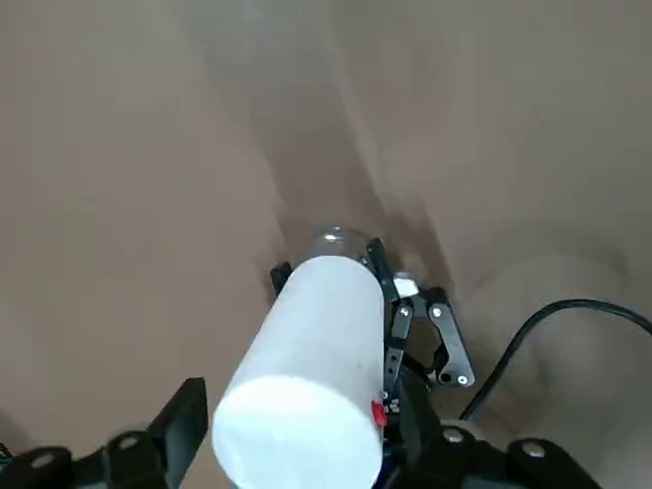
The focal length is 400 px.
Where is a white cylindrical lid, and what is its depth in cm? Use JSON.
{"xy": [295, 425], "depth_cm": 12.5}
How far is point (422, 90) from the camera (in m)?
0.253
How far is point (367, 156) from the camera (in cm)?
26.9
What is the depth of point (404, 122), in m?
0.260
